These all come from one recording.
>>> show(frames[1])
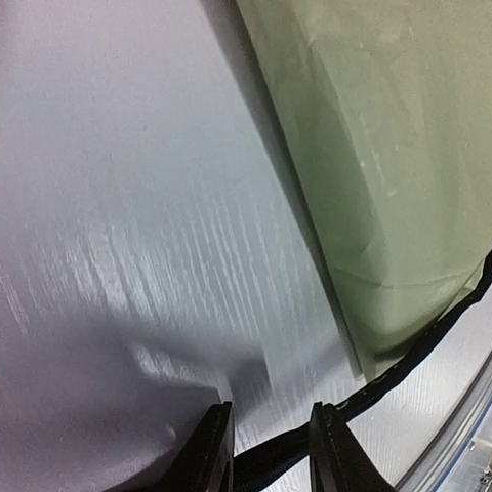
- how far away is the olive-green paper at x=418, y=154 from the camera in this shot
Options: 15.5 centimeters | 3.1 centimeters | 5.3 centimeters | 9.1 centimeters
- 9.1 centimeters
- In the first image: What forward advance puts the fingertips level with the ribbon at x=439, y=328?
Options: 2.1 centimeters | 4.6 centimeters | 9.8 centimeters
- 4.6 centimeters
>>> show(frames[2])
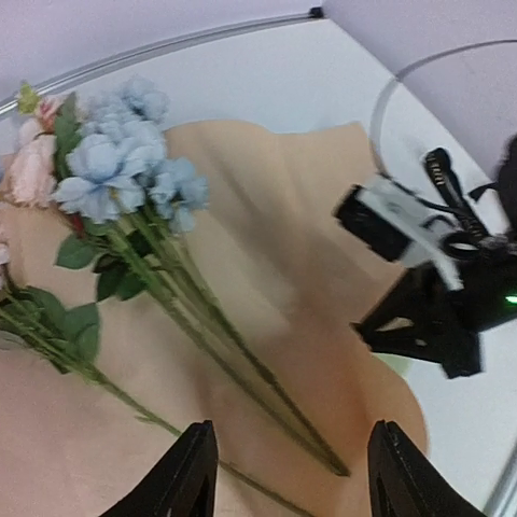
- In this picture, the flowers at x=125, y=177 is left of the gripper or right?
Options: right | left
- left
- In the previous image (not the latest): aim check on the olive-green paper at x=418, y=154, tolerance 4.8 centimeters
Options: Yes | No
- No
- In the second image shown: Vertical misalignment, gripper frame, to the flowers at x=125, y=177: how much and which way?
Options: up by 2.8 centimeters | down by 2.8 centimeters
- up by 2.8 centimeters
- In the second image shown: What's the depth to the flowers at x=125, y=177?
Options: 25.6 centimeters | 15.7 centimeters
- 25.6 centimeters
